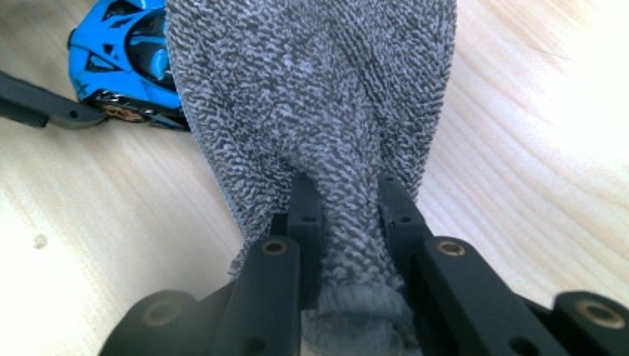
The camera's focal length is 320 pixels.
[INFO] 3D dist point (x=545, y=172) to point (x=413, y=241): 12.5 centimetres
[INFO] 3D dist point (x=531, y=100) to point (x=379, y=281): 15.1 centimetres
[INFO] 3D dist point (x=104, y=107) to point (x=61, y=338): 9.9 centimetres
[INFO] depth to point (x=531, y=100): 16.8 centimetres
[INFO] point (x=104, y=107) vs point (x=287, y=61) closest: point (x=287, y=61)
[INFO] point (x=545, y=172) distance from viewpoint: 16.0 centimetres
